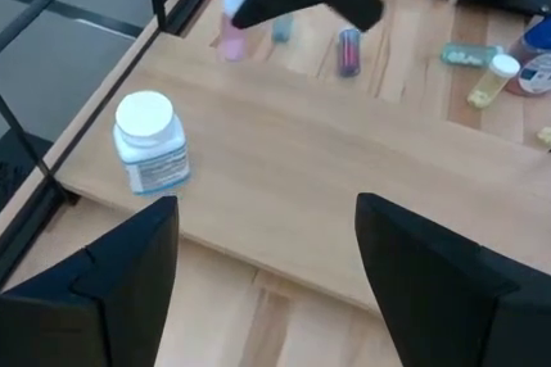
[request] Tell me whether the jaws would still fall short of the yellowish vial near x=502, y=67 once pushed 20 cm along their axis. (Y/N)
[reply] Y
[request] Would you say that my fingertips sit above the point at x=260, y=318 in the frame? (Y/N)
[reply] Y
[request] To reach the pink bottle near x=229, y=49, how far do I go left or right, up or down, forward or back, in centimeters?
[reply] Left 1 cm, up 0 cm, forward 29 cm
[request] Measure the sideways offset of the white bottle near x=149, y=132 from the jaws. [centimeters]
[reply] Left 6 cm
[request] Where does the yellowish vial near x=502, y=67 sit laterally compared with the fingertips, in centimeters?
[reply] Right 26 cm
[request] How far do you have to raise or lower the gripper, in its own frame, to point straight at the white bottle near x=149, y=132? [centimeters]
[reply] Down 3 cm
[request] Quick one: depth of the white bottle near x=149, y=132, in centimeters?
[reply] 27 cm
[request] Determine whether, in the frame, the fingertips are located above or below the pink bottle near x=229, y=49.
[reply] Below
